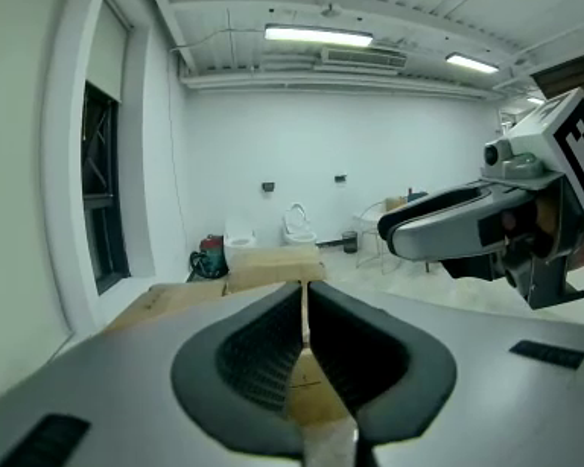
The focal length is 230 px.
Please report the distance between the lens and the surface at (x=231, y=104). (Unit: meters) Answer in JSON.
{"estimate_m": 2.66}
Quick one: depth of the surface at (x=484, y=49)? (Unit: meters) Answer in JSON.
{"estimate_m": 1.92}
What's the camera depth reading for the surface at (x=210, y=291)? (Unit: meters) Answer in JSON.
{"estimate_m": 1.21}
